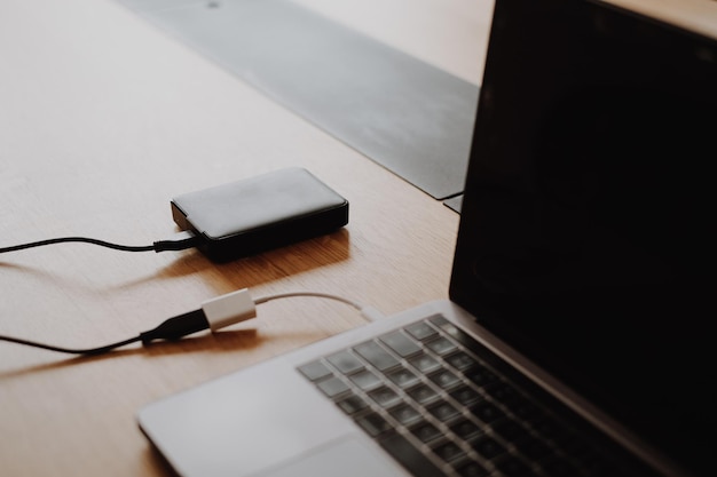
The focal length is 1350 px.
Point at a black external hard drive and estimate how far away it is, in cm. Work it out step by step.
Position in the image: (260, 213)
Opposite edges: (178, 224), (347, 201)
Span in the image = sqrt((347 - 178)**2 + (224 - 201)**2) = 171 px
Real span ~ 11.6 cm
Distance = focal length * real span / span in the image = 1350 * 11.6 / 171 = 91.6 cm
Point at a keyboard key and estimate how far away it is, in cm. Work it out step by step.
Position in the image: (376, 356)
Opposite edges: (357, 346), (396, 365)
Span in the image = sqrt((396 - 357)**2 + (365 - 346)**2) = 43 px
Real span ~ 2.5 cm
Distance = focal length * real span / span in the image = 1350 * 2.5 / 43 = 78.5 cm
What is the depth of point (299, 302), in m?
0.86
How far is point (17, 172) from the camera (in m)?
1.01
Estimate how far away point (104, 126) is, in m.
1.09
